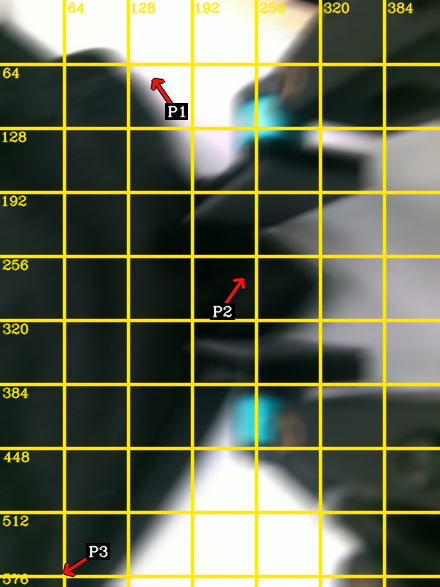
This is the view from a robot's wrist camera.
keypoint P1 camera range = 14.8cm
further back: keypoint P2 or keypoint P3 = keypoint P3
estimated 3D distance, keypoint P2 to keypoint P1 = 9.1cm
